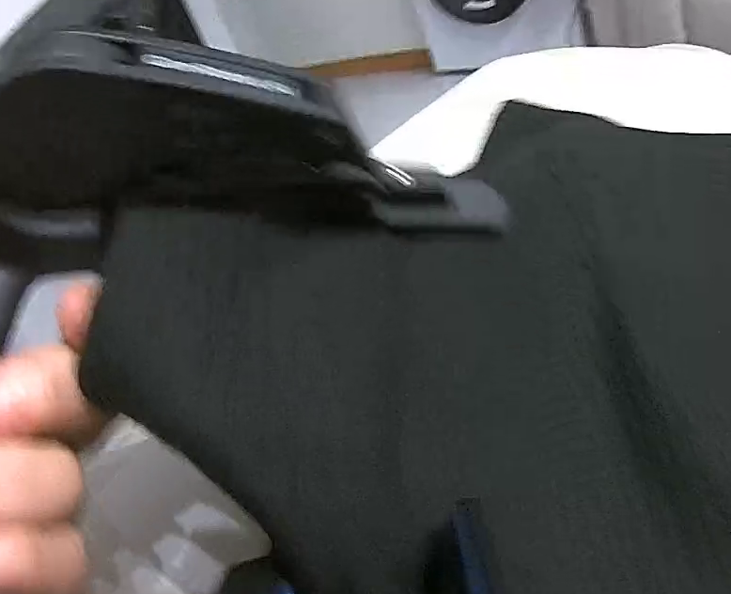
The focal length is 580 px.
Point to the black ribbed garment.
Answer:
[684,406]

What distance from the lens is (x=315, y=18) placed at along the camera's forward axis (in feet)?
8.859

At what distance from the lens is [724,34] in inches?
49.32

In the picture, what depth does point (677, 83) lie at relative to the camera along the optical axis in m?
0.395

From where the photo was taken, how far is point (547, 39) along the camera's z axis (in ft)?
6.100

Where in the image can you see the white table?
(543, 77)

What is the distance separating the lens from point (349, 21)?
2.597m

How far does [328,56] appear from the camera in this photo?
2.838m
